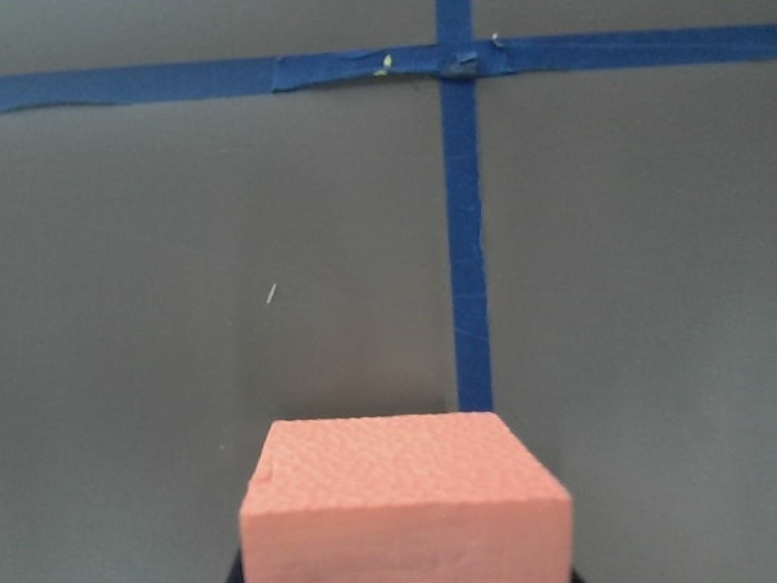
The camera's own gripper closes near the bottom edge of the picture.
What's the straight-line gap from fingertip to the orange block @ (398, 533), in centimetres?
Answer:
The orange block @ (398, 533) is 5.1cm away.
